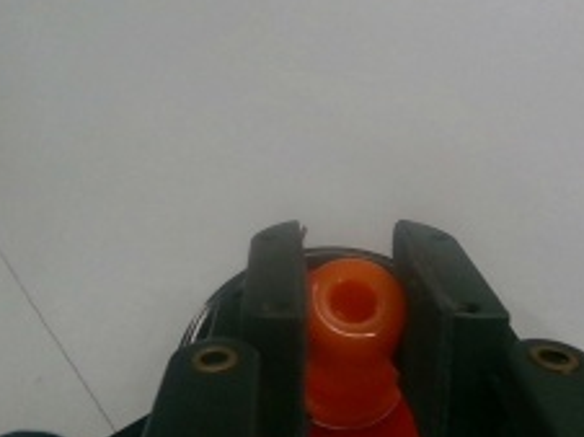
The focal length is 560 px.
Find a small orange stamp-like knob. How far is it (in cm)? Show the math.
Pixel: (357, 301)
Edges: (356, 259), (356, 425)
Apparent span = 425 - 259 = 166 px
True span ~ 2.8 cm
Distance from the camera = focal length * true span / apparent span = 560 * 2.8 / 166 = 9.4 cm
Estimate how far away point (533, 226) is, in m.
0.16
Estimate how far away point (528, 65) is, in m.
0.20
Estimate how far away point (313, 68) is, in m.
0.21
